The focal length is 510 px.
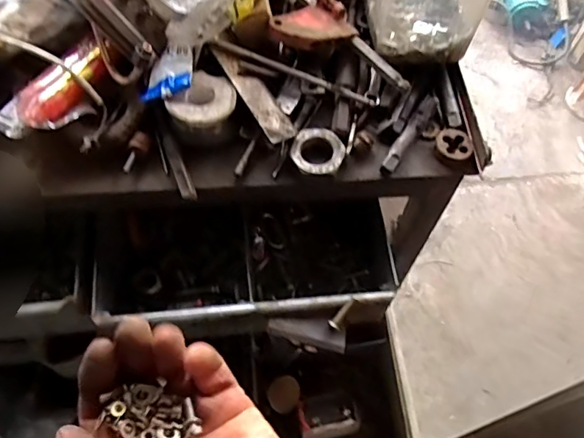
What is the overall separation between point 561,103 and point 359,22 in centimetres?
142.9

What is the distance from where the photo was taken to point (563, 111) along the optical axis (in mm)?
1591

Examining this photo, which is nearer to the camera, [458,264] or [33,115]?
[33,115]

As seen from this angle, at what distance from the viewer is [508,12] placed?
177.5 cm

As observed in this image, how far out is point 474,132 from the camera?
1.284 feet

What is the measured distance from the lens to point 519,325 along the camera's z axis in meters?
1.29

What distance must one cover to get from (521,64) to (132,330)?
71.24 inches

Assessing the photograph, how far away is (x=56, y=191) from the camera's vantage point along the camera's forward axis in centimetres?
37.2

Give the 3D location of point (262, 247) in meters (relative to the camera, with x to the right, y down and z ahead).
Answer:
(-0.027, 0.026, 0.458)

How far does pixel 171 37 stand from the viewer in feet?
1.27

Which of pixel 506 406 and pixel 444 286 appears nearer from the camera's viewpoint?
pixel 506 406

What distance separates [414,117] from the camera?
0.40m

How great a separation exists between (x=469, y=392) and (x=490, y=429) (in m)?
0.60

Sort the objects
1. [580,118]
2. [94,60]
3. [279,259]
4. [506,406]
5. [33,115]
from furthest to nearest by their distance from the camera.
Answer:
1. [580,118]
2. [506,406]
3. [279,259]
4. [94,60]
5. [33,115]

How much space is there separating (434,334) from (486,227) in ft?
1.19

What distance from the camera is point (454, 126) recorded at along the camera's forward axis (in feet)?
1.31

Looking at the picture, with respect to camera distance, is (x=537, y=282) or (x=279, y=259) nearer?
(x=279, y=259)

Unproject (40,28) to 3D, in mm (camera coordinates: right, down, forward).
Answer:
(-186, -141, 374)

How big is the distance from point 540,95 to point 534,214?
449 millimetres

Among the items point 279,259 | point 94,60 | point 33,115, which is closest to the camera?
point 33,115

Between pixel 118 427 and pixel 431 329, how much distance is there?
113.4cm

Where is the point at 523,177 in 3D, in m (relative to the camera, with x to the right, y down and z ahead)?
(0.691, -0.124, 1.509)

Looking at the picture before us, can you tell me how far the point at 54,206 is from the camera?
380mm
